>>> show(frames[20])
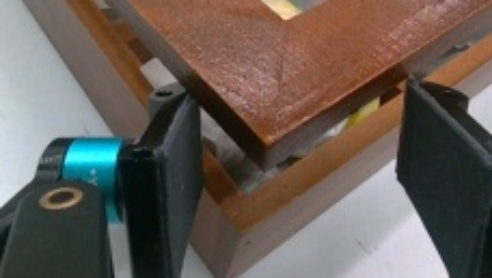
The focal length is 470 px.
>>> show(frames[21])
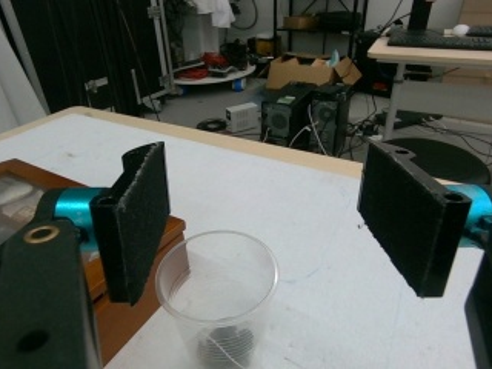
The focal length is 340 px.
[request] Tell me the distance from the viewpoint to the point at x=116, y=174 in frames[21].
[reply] The point at x=116, y=174 in frames[21] is at a depth of 47.2 centimetres.
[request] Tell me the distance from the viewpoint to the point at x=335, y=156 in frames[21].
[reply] The camera sees the point at x=335, y=156 in frames[21] at a depth of 188.1 centimetres.
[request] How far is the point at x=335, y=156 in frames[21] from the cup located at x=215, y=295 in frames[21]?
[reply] The point at x=335, y=156 in frames[21] and the cup located at x=215, y=295 in frames[21] sit about 174.1 centimetres from each other.
